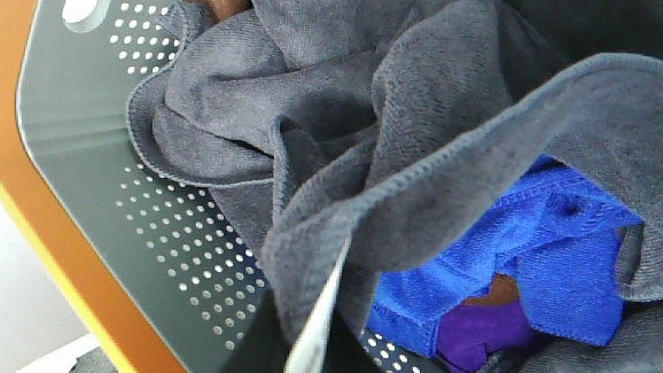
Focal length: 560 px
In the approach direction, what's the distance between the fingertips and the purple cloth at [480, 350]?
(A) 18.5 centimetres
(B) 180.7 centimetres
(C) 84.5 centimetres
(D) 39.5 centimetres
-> A
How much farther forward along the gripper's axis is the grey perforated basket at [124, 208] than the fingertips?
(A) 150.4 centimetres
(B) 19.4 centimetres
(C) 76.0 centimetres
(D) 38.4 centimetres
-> B
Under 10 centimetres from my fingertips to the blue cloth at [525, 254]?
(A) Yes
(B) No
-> B
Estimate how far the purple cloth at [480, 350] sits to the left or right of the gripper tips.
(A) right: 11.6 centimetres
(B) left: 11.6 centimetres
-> A
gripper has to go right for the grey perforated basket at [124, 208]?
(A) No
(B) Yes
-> A
